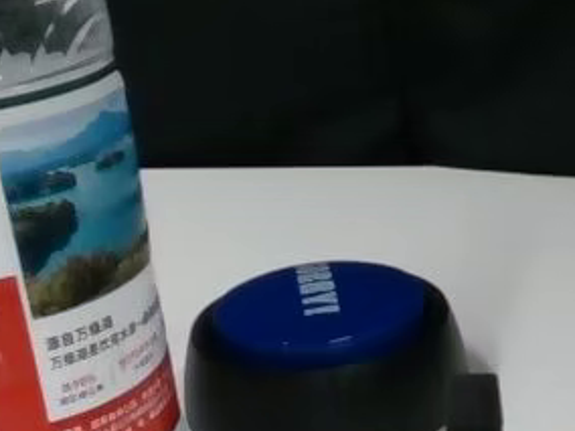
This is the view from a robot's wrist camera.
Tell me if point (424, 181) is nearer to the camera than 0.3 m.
nope
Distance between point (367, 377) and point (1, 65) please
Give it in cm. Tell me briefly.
Measured point to point, point (367, 377) and point (1, 65) are 14.0 cm apart.
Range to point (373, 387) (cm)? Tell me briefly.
The camera is separated from point (373, 387) by 34.0 cm.
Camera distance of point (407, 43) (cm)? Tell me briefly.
The depth of point (407, 43) is 59.8 cm.
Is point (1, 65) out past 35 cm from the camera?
nope
